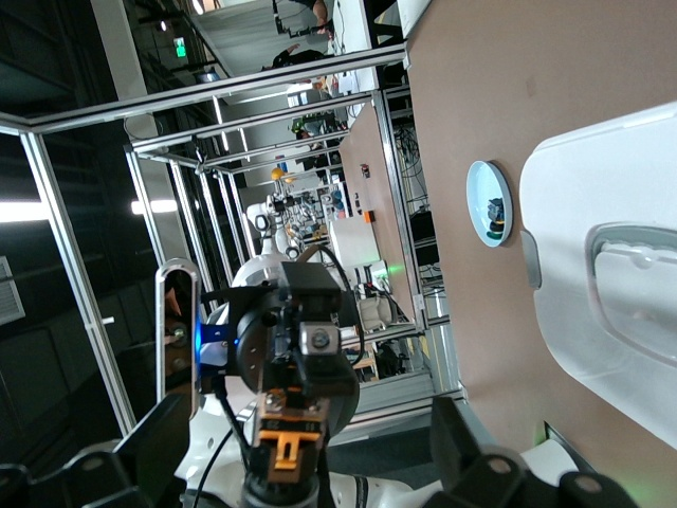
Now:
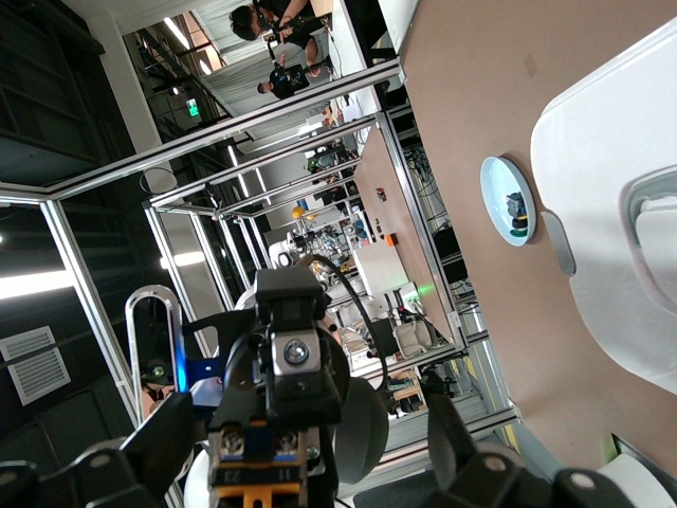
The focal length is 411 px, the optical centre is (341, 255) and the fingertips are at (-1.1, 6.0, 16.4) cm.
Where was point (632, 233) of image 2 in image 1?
[591, 265]
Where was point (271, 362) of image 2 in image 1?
[298, 343]
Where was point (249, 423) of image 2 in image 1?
[286, 388]
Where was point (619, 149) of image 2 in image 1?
[594, 197]
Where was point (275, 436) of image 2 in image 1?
[306, 399]
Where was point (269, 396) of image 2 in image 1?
[303, 370]
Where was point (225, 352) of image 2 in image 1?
[234, 321]
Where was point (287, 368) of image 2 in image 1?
[313, 350]
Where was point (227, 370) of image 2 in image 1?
[241, 339]
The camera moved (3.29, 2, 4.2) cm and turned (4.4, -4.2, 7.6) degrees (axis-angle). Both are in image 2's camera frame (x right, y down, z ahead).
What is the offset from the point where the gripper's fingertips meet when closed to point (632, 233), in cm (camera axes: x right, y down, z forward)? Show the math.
Match in image 1: (591, 265)
Lens distortion: small
Corrected for the turn = (591, 265) rotated by (-4.4, 4.2, -7.6) degrees = (636, 261)
Shift in y = 261 − 233 = 28 px
Pixels from centre = 261 − 255 = 6 px
Depth = (focal length × move down − pixels from centre × move ahead) ÷ shift = (411 × 2 − 6 × 4.2) ÷ 28 = (822 − 25.2) ÷ 28 = 796.8 ÷ 28 = 28.5 cm
Right of the camera ≈ 20.4 cm
Down from the camera ≈ -1.6 cm
From the fingertips = (right, down, depth) − fingertips = (20.4, -1.6, 28.5) − (-1.1, 6.0, 16.4) = (21.5, -7.6, 12.1) cm
Is that point where the fingertips would close? no
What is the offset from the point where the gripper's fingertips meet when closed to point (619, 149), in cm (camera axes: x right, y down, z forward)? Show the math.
Match in image 1: (594, 197)
Lens distortion: small
Corrected for the turn = (594, 197) rotated by (-4.4, 4.2, -7.6) degrees = (626, 191)
Shift in y = 191 − 149 = 42 px
Pixels from centre = 191 − 255 = -64 px
Depth = (focal length × move down − pixels from centre × move ahead) ÷ shift = (411 × 2 − (-64) × 4.2) ÷ 42 = (822 − (-268.8)) ÷ 42 = 1090.8 ÷ 42 = 26.0 cm
Right of the camera ≈ 17.8 cm
Down from the camera ≈ -6.8 cm
From the fingertips = (right, down, depth) − fingertips = (17.8, -6.8, 26.0) − (-1.1, 6.0, 16.4) = (18.9, -12.8, 9.6) cm
Is that point where the fingertips would close? no
